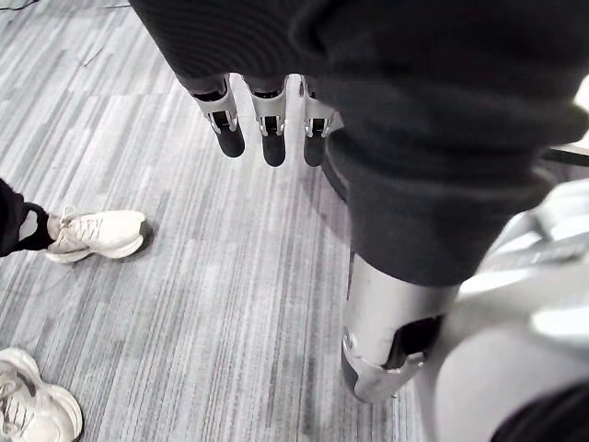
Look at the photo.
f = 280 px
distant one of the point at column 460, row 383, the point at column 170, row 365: point at column 170, row 365
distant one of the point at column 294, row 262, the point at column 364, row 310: point at column 294, row 262
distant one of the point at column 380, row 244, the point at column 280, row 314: point at column 280, row 314
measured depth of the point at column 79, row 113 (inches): 32.4
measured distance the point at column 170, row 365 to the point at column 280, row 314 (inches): 8.2
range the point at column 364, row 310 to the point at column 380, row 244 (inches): 1.2
